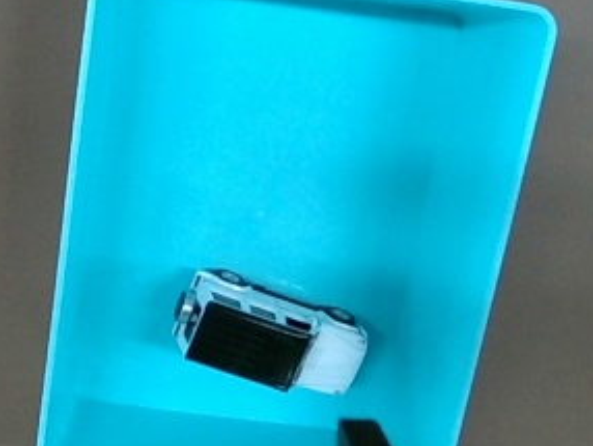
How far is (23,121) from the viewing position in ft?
1.568

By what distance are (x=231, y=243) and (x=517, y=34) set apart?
0.214m

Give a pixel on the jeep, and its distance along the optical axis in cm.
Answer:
(270, 339), 50.1 cm

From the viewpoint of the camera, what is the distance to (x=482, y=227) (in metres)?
0.474

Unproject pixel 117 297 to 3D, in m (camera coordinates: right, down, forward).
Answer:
(-0.119, 0.049, 0.526)

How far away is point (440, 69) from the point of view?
1.706 ft

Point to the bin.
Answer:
(83, 183)

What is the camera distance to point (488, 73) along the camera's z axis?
0.486m

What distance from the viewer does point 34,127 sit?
0.480m

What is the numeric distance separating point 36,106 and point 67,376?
17.0cm

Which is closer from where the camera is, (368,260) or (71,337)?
(71,337)

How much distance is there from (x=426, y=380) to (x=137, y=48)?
26.7 cm

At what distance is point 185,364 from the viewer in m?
0.549

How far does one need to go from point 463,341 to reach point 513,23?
0.587ft

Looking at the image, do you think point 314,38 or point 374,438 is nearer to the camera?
point 374,438

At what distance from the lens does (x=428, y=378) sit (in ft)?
1.678

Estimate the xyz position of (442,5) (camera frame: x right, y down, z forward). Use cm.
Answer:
(8.3, -12.6, 47.1)

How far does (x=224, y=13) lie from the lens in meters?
0.485
